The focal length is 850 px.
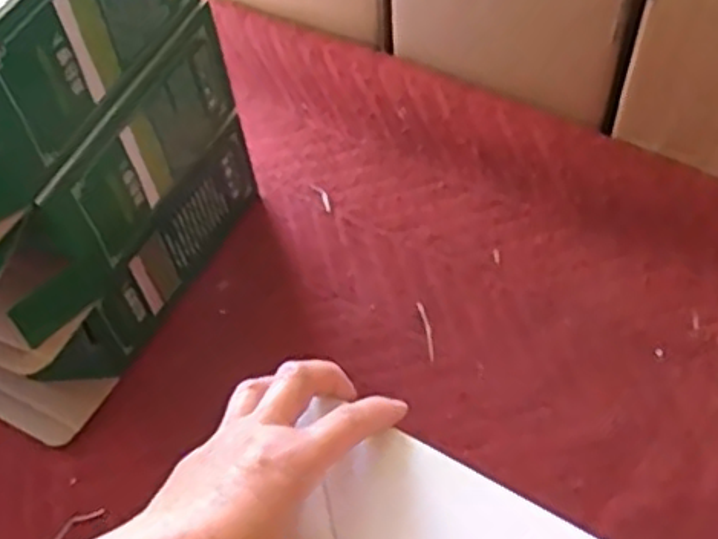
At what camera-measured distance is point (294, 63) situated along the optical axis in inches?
42.46

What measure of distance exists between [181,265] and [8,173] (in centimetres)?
29.2

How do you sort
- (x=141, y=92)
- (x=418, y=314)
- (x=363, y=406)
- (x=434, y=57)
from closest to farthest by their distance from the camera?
(x=363, y=406) < (x=141, y=92) < (x=418, y=314) < (x=434, y=57)

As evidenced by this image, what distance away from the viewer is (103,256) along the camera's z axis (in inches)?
29.41

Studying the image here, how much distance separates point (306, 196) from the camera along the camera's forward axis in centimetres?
101.0

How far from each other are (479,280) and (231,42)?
0.48 metres

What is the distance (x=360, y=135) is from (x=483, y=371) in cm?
34.0

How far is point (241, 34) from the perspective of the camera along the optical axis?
43.79 inches

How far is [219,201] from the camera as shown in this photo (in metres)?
0.94

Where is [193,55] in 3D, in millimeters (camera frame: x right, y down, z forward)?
(-156, -201, 799)

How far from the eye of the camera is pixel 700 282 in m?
0.89

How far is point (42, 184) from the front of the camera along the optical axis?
652mm

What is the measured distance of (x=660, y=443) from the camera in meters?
0.79

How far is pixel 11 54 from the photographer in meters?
0.58

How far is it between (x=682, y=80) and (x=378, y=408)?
0.59m

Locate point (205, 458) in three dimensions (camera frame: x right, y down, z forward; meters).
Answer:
(-0.073, 0.090, 0.406)

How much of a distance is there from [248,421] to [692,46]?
2.052 feet

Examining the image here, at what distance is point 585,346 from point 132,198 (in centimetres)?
47.5

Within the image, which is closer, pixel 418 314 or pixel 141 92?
pixel 141 92

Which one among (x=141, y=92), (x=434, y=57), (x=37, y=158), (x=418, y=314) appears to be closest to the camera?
(x=37, y=158)

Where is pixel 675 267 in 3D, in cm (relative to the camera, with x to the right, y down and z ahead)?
(33.7, -0.3, 89.9)

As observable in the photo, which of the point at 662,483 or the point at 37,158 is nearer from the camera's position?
the point at 37,158

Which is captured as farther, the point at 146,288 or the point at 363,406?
the point at 146,288
